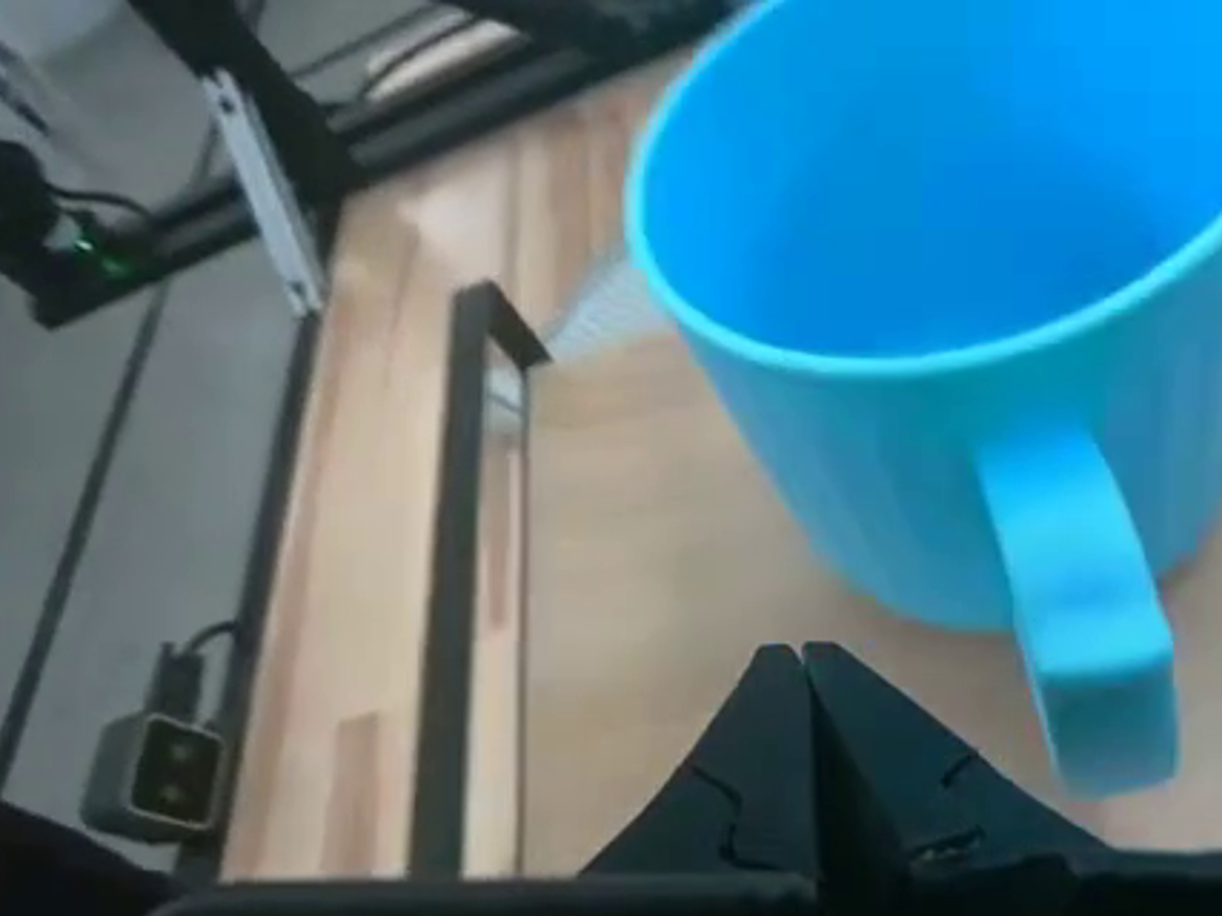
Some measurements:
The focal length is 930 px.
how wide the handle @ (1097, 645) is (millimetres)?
Around 14 millimetres
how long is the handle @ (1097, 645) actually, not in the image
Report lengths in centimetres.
Around 4.2 centimetres
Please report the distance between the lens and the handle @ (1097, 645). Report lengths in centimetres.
Around 9.1 centimetres
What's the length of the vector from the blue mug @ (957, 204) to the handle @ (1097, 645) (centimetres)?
Around 10.9 centimetres
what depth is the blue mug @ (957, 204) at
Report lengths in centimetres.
Around 17.3 centimetres
